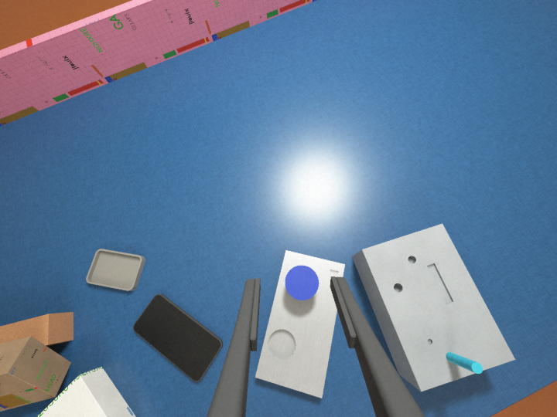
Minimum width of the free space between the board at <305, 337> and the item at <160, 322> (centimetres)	6.3
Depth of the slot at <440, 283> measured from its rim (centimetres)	0.4
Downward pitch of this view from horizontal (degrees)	71
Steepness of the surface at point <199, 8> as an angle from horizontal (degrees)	90
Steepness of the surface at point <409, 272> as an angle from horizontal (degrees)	0
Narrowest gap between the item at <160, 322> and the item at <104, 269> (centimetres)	3.9
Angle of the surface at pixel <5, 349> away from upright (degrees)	55
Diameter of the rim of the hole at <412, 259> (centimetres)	1.1
